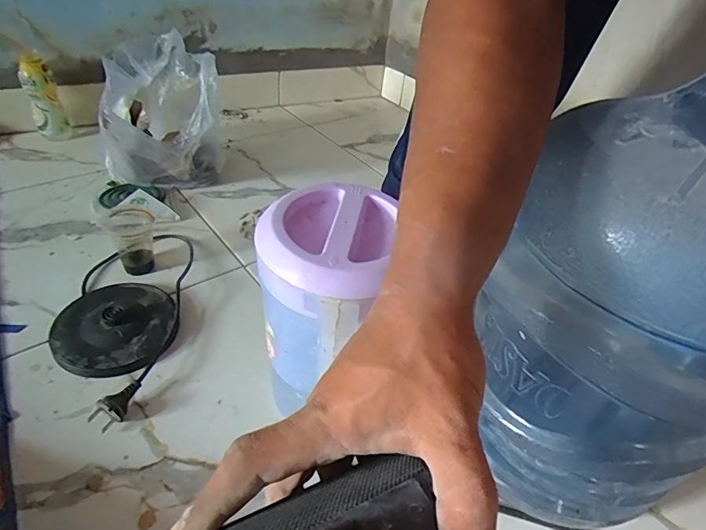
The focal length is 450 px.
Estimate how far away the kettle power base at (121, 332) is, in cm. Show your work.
Edges: (193, 251), (87, 419)
Actual size ≈ 27.7 cm
Size in the image = sqrt((193 - 87)^2 + (419 - 251)^2) = 199 px
Depth = focal length * actual size / size in the image = 450 * 27.7 / 199 = 62.6 cm
